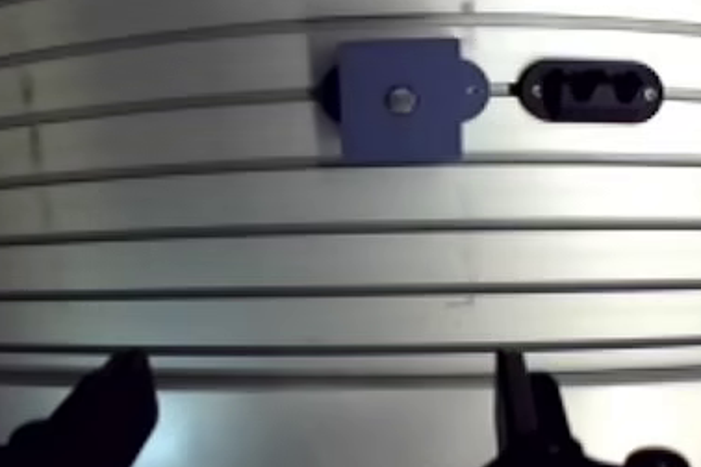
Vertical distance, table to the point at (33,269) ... 0.00 m
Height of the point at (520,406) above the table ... 0.38 m
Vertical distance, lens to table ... 0.51 m
